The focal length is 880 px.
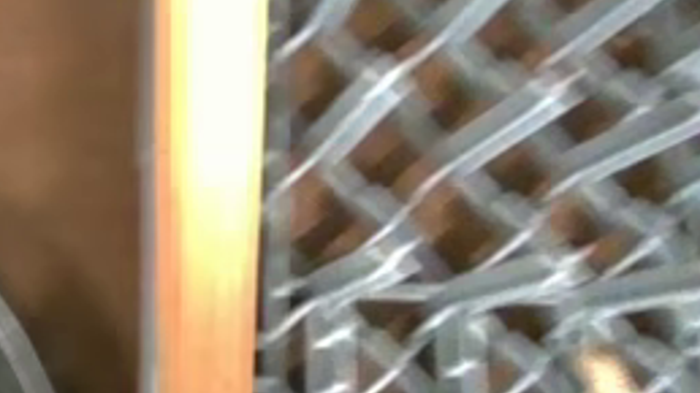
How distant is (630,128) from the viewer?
1.129ft

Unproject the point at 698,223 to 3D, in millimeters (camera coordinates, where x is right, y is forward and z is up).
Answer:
(137, 382, -12)

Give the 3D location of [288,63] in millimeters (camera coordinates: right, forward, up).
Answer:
(-25, 343, 51)

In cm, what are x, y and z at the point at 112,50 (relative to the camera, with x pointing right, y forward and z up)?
(-9.4, 34.1, 5.8)

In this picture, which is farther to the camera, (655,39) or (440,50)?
(655,39)

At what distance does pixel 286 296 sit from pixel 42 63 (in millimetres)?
131

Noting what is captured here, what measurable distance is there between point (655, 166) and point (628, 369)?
0.085 meters

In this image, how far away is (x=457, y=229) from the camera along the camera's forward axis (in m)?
0.352

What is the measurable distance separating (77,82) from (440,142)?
143mm

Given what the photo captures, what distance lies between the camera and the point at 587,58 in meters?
0.386

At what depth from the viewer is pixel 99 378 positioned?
308 mm

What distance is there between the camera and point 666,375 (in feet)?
1.164

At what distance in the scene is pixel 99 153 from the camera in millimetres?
330

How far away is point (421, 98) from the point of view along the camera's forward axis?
359 mm

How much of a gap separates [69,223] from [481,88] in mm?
171

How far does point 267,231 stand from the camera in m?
0.325

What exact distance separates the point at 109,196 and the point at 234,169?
0.267 meters

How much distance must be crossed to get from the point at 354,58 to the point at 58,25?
11.7 cm

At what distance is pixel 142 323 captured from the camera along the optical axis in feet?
1.038
